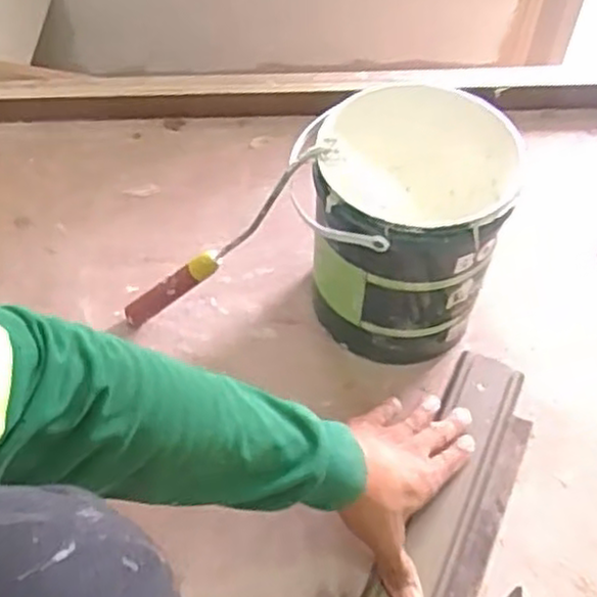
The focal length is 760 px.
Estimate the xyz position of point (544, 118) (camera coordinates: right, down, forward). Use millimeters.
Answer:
(295, -219, 939)

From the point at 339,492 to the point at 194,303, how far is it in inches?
12.46

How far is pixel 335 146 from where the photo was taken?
0.62m

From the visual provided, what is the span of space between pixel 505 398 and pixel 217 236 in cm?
34.0

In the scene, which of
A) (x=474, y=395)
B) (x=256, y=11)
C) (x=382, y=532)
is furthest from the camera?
(x=256, y=11)

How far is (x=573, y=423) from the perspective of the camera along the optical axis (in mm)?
728

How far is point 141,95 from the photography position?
93.1cm

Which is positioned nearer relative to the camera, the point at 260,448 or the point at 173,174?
the point at 260,448

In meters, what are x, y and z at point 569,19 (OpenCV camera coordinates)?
(0.442, -0.457, 1.267)

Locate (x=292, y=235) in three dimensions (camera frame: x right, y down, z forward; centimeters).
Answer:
(-0.7, -6.9, 83.7)

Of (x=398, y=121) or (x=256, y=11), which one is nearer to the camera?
(x=398, y=121)

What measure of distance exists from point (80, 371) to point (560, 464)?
476 millimetres

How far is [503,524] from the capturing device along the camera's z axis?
67.8 cm

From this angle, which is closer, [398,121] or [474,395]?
[398,121]

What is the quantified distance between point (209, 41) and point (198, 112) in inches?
18.49

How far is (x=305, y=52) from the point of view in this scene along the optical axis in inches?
53.20

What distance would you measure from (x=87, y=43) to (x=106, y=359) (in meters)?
1.09

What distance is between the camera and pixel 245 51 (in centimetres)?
136.0

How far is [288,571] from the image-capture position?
640 millimetres

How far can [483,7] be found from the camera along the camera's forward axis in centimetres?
124.7

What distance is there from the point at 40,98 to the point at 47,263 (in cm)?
23.8

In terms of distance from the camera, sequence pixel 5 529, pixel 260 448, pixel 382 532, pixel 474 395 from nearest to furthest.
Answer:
pixel 5 529
pixel 260 448
pixel 382 532
pixel 474 395

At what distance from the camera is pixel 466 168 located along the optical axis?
71.1 centimetres
